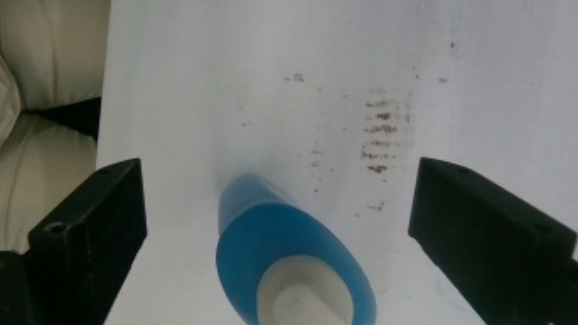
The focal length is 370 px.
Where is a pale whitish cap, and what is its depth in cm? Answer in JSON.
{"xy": [305, 303], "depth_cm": 11.4}
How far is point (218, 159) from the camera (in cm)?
31.1
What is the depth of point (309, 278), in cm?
11.8
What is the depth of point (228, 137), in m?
0.31
